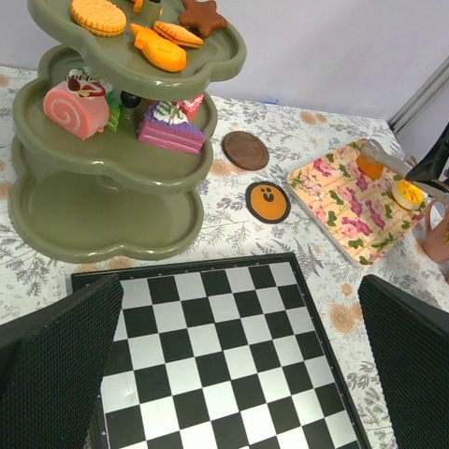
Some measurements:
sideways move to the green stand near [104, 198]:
left by 194 millimetres
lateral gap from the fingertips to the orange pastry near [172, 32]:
left by 69 millimetres
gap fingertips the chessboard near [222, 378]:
351 millimetres
